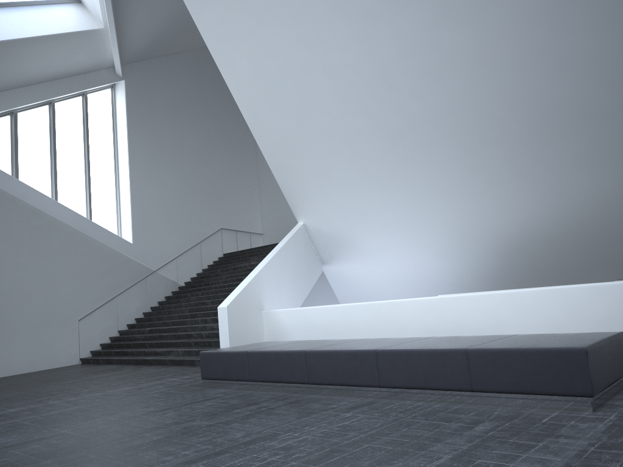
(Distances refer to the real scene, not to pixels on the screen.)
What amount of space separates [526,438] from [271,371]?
4.02 meters

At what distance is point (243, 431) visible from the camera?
526cm

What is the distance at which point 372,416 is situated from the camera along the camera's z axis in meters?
5.42

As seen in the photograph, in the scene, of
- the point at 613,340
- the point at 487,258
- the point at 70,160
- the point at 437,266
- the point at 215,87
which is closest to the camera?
the point at 613,340

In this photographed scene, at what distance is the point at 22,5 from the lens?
14.2 meters

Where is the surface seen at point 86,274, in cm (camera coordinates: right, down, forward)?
(-689, 125, 1648)

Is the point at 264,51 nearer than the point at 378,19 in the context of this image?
No

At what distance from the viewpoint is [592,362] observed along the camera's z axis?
4885 mm

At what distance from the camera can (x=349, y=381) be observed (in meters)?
6.57

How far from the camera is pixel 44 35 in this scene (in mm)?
14110

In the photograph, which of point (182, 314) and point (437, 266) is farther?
point (182, 314)

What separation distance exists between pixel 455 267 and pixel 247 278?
570 cm

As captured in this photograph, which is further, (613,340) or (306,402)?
(306,402)

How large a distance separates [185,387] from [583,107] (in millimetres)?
7934

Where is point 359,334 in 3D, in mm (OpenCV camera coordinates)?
(992, 2104, 11206)

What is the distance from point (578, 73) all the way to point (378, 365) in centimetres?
568

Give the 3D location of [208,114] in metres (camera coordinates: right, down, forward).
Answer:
(-4.48, -5.17, 23.44)

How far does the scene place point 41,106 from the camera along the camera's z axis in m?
16.5

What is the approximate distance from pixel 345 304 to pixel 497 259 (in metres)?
4.39

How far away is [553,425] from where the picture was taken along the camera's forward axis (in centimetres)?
445

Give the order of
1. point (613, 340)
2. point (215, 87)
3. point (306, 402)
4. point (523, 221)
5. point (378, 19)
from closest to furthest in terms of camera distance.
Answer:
1. point (613, 340)
2. point (306, 402)
3. point (378, 19)
4. point (523, 221)
5. point (215, 87)

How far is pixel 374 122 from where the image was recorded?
38.5 feet

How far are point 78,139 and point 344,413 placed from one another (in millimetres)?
15280
